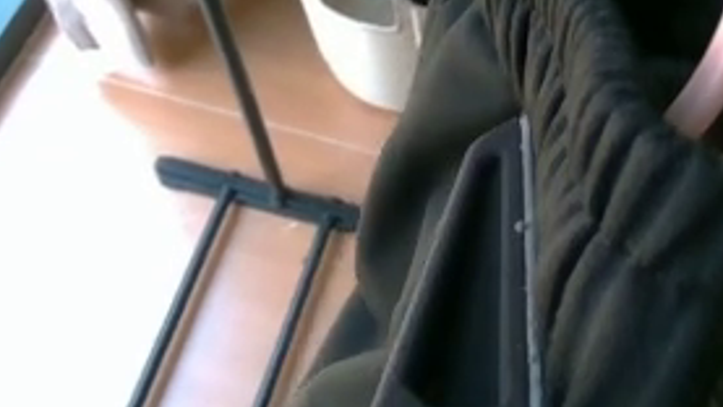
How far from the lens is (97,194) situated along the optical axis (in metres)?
1.445

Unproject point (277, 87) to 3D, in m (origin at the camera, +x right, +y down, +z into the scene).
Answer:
(-0.135, -0.200, 1.503)

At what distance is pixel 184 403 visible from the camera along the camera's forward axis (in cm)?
128.5

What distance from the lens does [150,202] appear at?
4.689 feet

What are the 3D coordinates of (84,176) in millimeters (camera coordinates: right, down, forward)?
(-431, -45, 1460)

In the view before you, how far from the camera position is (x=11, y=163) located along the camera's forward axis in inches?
58.27

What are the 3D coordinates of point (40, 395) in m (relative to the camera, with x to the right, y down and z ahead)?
(-0.445, 0.273, 1.313)

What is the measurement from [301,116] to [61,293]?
0.457 metres

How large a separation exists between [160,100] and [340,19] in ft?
1.445

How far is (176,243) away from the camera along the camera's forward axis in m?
1.394

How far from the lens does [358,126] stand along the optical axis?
1455 millimetres

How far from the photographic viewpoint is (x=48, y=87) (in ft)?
5.044

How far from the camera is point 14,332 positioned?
1357 millimetres

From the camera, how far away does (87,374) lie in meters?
1.321
